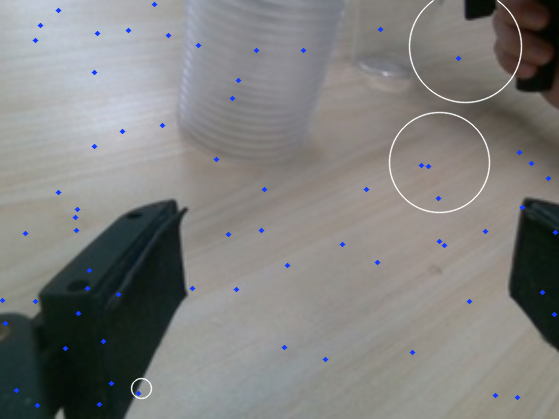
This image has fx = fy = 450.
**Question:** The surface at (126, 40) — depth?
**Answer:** 285 millimeters

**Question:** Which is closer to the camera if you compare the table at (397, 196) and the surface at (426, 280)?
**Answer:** the surface at (426, 280)

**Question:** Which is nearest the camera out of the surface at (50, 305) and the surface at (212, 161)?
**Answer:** the surface at (50, 305)

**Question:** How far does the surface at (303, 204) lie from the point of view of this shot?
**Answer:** 214 millimeters

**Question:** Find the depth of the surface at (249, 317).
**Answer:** 167 millimeters

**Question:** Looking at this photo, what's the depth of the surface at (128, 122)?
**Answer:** 230 millimeters

